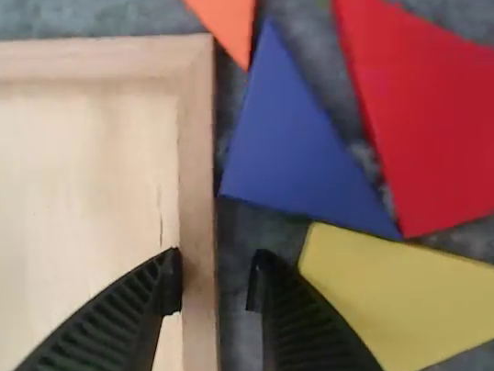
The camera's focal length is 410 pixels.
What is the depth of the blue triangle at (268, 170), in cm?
10.7
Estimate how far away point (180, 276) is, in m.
0.117
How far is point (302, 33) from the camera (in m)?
0.112
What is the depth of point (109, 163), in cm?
12.5
